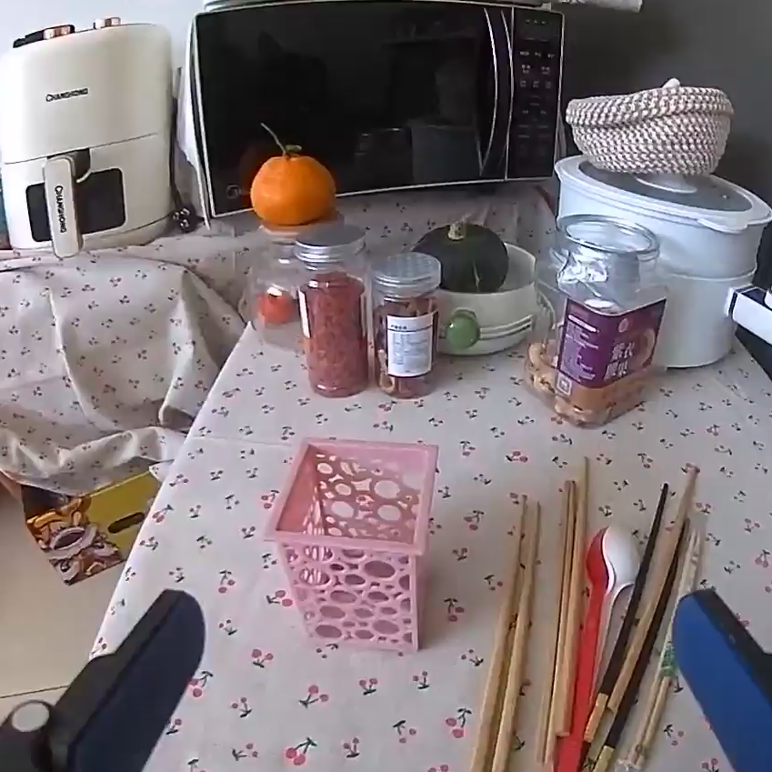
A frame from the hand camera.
- the nut jar near (598, 283) distance from viewpoint (cm): 40.7
- distance between the nut jar near (598, 283) and the pink perforated utensil holder near (351, 512) (cm): 25.2
- gripper opening for the pink perforated utensil holder (cm): 7.5
- the microwave depth from viewpoint (cm): 55.6
